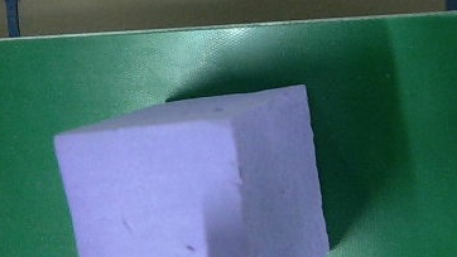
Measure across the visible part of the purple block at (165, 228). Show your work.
Physical span ≈ 8.1 cm
Edges: (76, 242), (322, 206)
Span in pixels = √((322 − 76)² + (242 − 206)²) = 249 px
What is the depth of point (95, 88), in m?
0.24
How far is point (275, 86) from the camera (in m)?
0.21
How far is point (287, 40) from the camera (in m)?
0.20
